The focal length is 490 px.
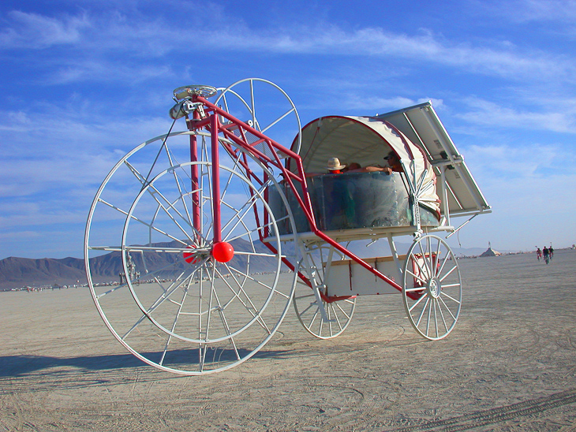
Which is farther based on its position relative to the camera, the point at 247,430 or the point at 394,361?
the point at 394,361

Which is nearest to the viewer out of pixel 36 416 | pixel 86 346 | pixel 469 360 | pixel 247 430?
pixel 247 430

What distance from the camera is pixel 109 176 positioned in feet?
21.1

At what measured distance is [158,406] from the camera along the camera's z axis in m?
5.77

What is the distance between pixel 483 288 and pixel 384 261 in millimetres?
13243

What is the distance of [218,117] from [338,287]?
13.9ft

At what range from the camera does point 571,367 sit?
6.36 metres

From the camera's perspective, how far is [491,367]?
260 inches

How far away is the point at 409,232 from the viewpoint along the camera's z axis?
928cm

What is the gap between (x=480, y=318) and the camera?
37.3 feet

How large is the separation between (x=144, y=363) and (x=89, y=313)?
14790 millimetres

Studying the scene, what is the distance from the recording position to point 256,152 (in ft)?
26.1

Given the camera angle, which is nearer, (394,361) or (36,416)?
(36,416)

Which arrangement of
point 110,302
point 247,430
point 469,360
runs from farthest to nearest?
1. point 110,302
2. point 469,360
3. point 247,430

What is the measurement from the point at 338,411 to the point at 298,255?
328 cm

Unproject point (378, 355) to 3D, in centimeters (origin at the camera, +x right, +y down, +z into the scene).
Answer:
(149, 231, 802)

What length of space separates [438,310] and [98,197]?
33.7 ft

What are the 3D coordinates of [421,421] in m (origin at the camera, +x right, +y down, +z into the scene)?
(1.30, 2.00, 4.73)

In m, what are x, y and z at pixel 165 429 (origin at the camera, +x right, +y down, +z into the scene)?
(-1.25, 2.17, 4.94)

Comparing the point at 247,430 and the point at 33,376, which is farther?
the point at 33,376

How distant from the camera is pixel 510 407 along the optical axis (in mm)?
4961

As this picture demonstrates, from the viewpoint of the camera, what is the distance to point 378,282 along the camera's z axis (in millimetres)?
9289

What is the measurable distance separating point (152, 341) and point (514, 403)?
808 cm
